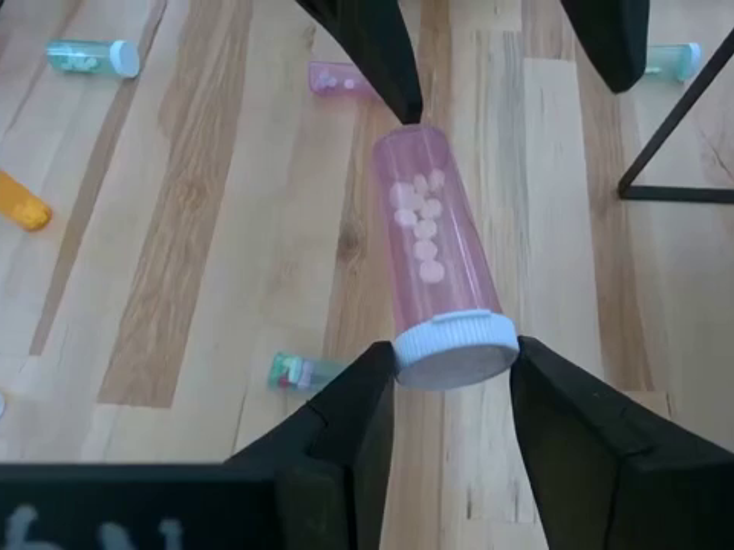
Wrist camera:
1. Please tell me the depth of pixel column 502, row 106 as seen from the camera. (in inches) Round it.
15
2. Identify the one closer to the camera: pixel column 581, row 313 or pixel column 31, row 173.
pixel column 581, row 313
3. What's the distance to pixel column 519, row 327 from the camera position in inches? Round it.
12
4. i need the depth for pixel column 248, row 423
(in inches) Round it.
12
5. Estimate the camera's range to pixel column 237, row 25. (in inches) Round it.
17
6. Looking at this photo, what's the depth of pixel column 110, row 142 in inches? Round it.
15
